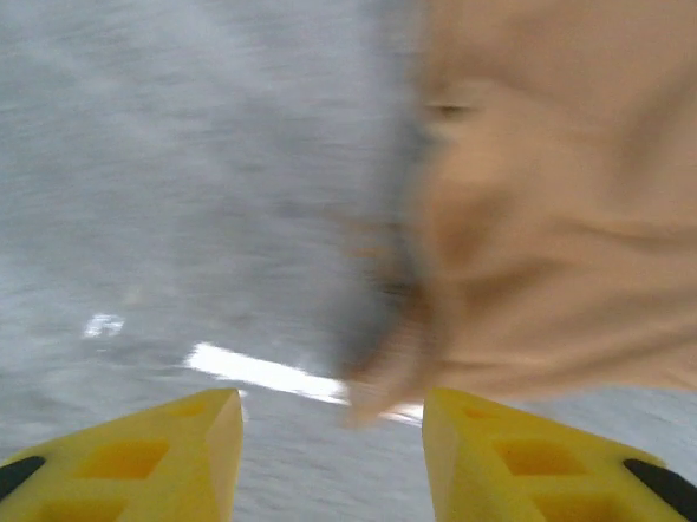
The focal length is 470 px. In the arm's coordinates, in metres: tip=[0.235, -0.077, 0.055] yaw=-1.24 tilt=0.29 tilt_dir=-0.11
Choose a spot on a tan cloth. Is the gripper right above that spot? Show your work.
Tan cloth: pixel (553, 233)
Spot straight below the gripper: (311, 329)
Gap right in the image ~ 0.074 m
Gap up in the image ~ 0.027 m
Image right, in the arm's axes = (cos(yaw), sin(yaw)) = (cos(-1.24), sin(-1.24)) = (0.325, -0.946)
Image up, in the arm's axes = (-sin(yaw), cos(yaw)) = (0.946, 0.325)
Move = gap right * image right + gap up * image up = 0.074 * (0.325, -0.946) + 0.027 * (0.946, 0.325) = (0.050, -0.061) m
New position = tip + move = (0.235, -0.077) + (0.050, -0.061) = (0.285, -0.138) m
Length of the move = sqrt(0.050**2 + (-0.061)**2) = 0.079 m
Lined up (within 0.02 m)? 0.079 >= 0.02, so no
